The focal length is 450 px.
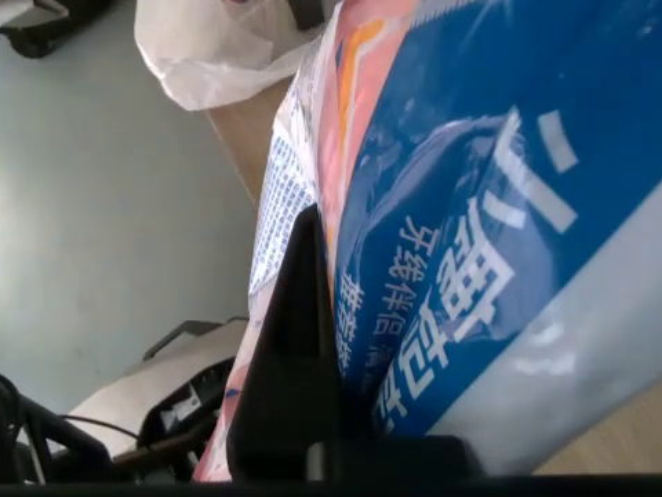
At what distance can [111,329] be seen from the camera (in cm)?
128.6

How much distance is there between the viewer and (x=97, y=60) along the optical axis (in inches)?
68.55

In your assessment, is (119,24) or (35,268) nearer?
(35,268)

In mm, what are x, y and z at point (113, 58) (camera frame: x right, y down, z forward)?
(-858, -750, 1725)

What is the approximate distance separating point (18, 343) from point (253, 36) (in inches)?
51.81

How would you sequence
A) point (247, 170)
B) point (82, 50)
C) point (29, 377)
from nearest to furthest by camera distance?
point (247, 170), point (29, 377), point (82, 50)

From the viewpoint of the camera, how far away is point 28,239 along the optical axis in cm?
147.6

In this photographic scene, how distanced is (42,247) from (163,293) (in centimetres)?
52.1

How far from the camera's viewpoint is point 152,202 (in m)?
1.42

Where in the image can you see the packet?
(531,206)

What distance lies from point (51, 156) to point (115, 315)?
72.6cm

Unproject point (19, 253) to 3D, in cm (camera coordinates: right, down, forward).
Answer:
(-105.0, 1.6, 146.1)

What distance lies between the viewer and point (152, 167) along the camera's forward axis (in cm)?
147.2

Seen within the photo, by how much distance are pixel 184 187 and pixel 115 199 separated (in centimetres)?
25.4

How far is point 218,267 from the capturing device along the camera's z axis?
50.45 inches

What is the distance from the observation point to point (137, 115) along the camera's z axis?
5.190ft

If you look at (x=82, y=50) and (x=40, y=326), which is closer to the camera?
(x=40, y=326)

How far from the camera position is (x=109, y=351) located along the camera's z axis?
49.67 inches
